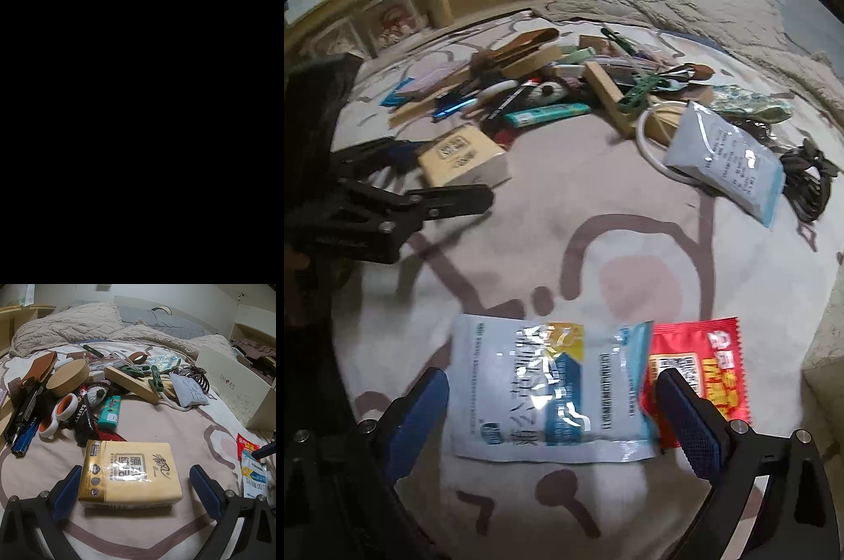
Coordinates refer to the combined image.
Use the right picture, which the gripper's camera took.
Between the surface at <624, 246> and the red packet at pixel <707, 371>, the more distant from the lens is the surface at <624, 246>.
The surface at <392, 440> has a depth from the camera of 2.2 inches.
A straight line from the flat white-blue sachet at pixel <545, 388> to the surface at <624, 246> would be 3.5 inches long.
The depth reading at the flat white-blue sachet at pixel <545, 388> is 4.3 inches.
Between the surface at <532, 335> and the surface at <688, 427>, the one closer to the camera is the surface at <688, 427>.
